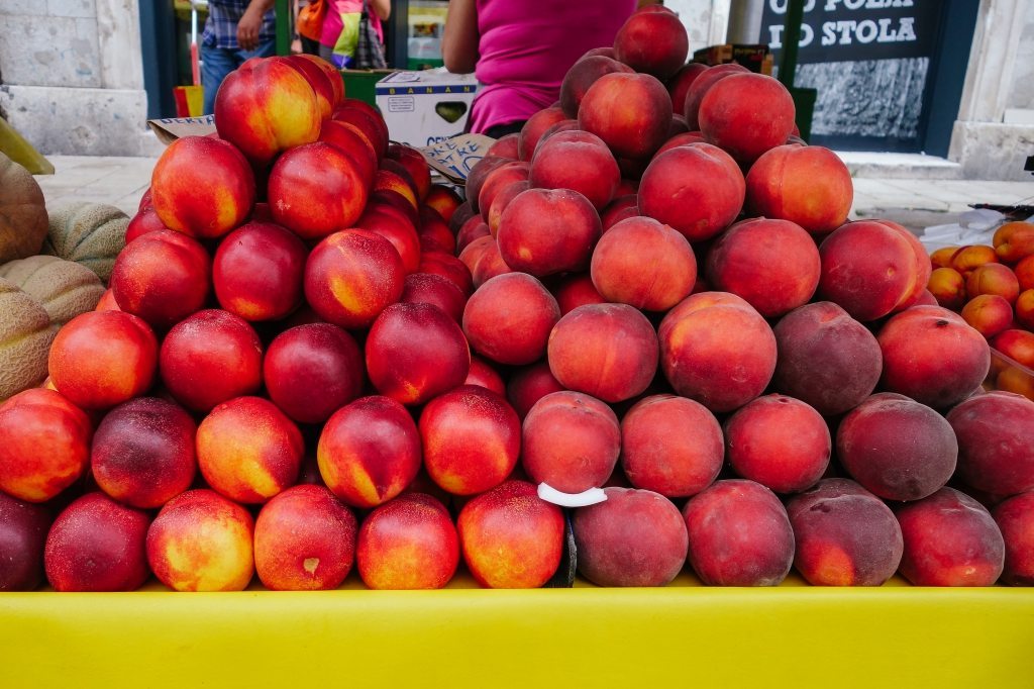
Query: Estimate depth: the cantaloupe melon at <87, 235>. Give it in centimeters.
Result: ~109.3cm
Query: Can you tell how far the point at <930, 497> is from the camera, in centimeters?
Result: ~71.0cm
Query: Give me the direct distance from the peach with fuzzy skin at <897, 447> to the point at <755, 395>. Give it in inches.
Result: ~4.1in
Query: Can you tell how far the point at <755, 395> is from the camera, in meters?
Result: ~0.721m
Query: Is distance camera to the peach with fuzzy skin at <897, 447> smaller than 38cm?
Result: no
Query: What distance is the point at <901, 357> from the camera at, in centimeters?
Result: ~74.2cm
